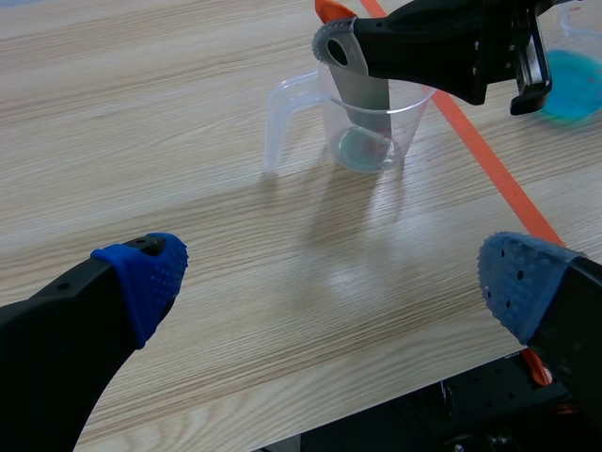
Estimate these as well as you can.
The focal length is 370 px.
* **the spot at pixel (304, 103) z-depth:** 11.2 inches
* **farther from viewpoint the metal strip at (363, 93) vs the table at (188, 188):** the table
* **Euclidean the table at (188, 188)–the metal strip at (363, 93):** 6.9 inches
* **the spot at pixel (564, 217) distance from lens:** 12.1 inches
